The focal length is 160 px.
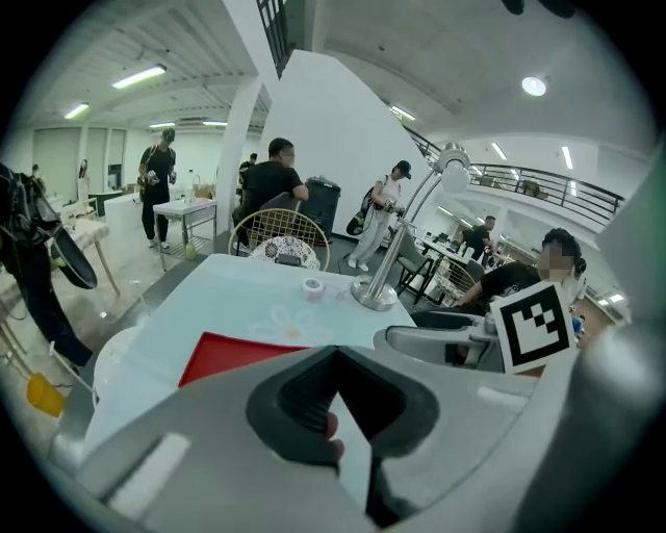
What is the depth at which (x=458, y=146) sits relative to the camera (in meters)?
0.201

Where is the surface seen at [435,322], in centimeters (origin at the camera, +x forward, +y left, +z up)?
(22.2, -16.1, -8.5)

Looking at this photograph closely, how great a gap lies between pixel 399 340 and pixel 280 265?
1.347ft

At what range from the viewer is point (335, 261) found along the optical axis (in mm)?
2384

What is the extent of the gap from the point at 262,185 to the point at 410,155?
3221 mm

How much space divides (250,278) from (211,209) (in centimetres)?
193.1

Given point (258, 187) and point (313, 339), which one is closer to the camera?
point (313, 339)

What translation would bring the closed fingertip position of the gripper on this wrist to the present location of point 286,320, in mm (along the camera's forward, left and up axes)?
(199, 108, -52)

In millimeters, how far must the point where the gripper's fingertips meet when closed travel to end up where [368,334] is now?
257

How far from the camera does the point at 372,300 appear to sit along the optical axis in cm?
42.6

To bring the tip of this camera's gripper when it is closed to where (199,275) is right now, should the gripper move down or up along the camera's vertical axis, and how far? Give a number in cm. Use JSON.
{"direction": "up", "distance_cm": 3.8}

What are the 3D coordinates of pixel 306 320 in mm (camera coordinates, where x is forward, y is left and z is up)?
(326, 61, -109)

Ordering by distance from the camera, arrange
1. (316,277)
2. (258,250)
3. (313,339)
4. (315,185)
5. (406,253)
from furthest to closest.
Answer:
(315,185)
(406,253)
(258,250)
(316,277)
(313,339)

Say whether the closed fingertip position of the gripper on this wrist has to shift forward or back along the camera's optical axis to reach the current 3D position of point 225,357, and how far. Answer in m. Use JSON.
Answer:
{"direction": "forward", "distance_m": 0.086}

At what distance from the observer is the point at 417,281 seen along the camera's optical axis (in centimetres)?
243.0

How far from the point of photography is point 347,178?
2783mm

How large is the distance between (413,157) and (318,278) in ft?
12.276

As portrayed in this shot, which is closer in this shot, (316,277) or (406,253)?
(316,277)

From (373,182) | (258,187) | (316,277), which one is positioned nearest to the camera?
(316,277)

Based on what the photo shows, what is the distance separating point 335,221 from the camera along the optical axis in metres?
3.150

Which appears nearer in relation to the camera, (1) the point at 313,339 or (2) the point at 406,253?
(1) the point at 313,339

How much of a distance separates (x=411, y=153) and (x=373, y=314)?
3.778m

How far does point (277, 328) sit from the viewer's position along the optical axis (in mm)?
284

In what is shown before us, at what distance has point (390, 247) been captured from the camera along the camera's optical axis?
0.413 meters

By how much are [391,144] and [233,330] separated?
12.321ft

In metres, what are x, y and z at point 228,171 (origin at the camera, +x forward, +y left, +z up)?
(1.681, 1.437, 1.324)

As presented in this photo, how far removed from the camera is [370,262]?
8.965ft
